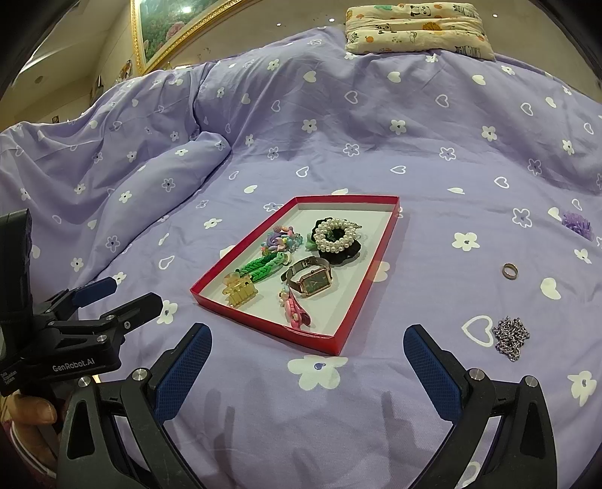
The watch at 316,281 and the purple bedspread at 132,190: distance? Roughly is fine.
0.62 meters

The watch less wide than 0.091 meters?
Yes

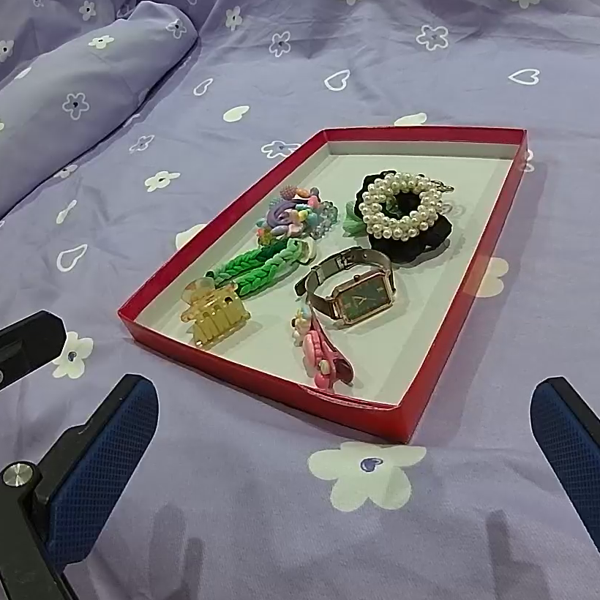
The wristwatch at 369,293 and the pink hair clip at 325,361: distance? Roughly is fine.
0.05 meters

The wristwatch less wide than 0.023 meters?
No

